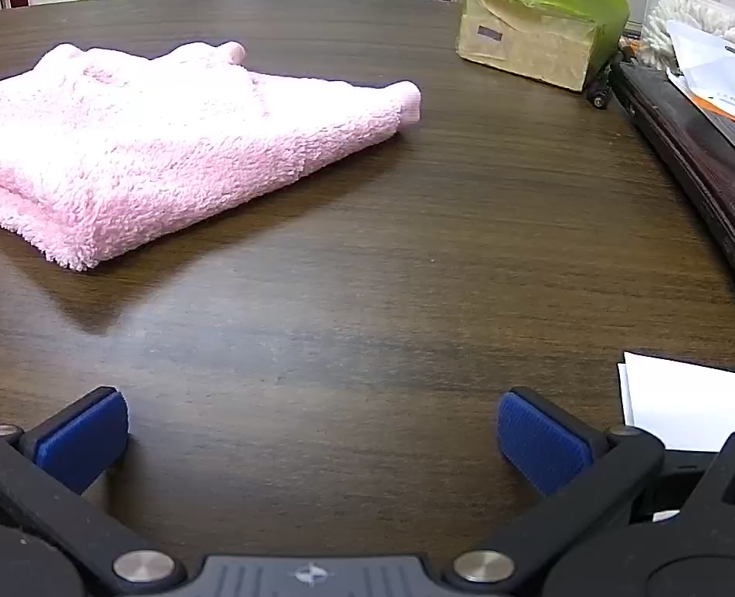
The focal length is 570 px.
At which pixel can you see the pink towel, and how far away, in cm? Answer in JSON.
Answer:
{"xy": [150, 144], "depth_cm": 20.3}

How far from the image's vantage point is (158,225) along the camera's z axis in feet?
0.652

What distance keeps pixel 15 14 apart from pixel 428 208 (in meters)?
0.544

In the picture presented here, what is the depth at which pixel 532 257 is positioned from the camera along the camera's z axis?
0.209 meters

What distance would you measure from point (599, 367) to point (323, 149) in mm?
139

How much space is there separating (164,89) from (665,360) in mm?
235

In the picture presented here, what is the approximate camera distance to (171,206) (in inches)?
7.84

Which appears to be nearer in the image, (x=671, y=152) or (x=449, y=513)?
(x=449, y=513)

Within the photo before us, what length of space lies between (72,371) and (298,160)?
0.122m

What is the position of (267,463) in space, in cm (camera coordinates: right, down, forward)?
(-2.5, 4.2, 14.1)

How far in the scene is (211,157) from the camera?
0.690 ft

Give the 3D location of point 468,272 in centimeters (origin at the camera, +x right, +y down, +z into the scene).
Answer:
(3.5, -0.9, 20.1)

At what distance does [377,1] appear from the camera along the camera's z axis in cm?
48.2

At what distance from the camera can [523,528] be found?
0.066m

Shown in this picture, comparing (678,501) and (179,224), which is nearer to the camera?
(678,501)

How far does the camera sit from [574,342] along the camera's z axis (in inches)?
7.01

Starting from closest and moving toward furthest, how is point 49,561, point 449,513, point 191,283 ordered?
1. point 49,561
2. point 449,513
3. point 191,283

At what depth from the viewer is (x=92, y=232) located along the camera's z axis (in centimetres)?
18.2
